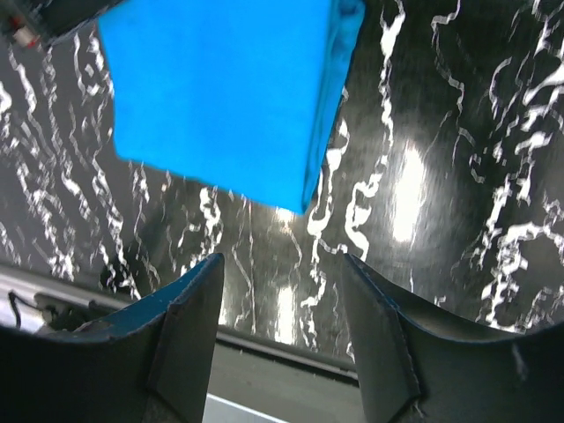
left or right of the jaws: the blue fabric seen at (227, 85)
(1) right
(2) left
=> (2) left
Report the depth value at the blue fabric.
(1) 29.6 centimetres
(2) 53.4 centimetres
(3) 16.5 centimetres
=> (1) 29.6 centimetres
